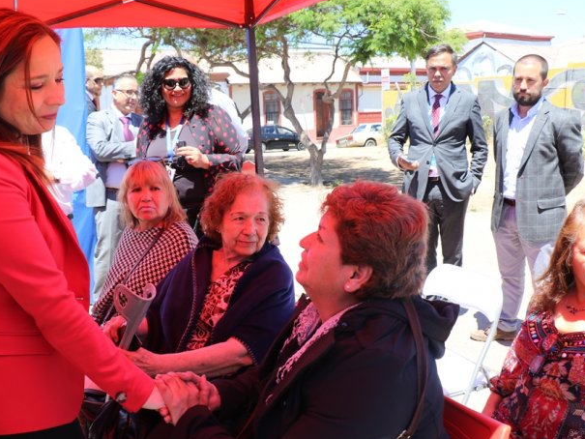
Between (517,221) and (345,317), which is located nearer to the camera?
(345,317)

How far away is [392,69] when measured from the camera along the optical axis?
4458 cm

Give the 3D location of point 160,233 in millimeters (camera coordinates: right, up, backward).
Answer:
(-663, -70, -3198)

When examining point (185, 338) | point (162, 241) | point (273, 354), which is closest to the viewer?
point (273, 354)

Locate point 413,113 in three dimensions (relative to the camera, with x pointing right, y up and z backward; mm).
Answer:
(1010, 886, -5458)

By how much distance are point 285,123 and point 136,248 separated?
1550 inches

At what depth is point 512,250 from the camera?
4.98 meters

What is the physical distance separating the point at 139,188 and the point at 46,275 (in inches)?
74.4

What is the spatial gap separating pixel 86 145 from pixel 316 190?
11.6 m

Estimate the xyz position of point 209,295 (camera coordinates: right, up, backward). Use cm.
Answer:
(-34, -31, -261)

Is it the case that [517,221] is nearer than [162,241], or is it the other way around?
[162,241]

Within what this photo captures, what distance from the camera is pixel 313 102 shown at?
40494 mm

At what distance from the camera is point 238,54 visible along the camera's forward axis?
2080cm

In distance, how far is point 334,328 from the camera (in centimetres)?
169

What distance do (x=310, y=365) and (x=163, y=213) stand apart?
1.82 meters

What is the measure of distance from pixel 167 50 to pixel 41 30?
23.5 m

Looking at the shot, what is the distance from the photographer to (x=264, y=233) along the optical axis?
2.71 meters

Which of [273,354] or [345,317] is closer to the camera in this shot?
[345,317]

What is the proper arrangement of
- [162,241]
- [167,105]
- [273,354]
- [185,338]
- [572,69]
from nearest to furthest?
[273,354], [185,338], [162,241], [167,105], [572,69]

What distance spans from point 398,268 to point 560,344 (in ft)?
2.36

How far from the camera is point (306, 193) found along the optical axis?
16430mm

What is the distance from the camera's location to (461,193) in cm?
525

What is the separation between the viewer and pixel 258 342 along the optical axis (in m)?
2.46
